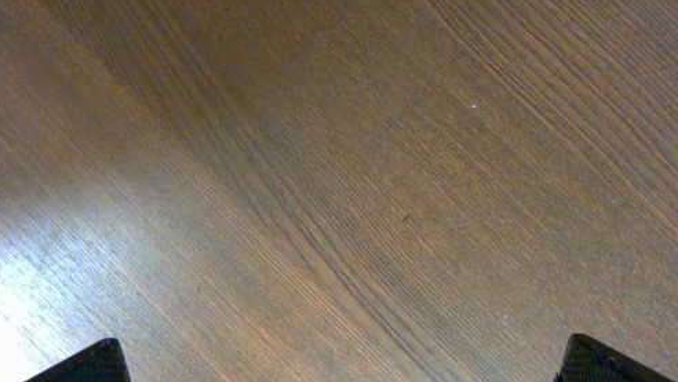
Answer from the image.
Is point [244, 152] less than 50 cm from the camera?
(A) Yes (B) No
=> (A)
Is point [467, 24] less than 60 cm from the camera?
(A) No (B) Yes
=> (B)
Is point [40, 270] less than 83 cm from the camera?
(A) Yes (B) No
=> (A)
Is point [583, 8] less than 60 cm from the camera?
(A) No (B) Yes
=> (B)
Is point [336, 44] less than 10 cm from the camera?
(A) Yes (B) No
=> (B)
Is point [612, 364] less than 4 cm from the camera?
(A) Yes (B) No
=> (B)
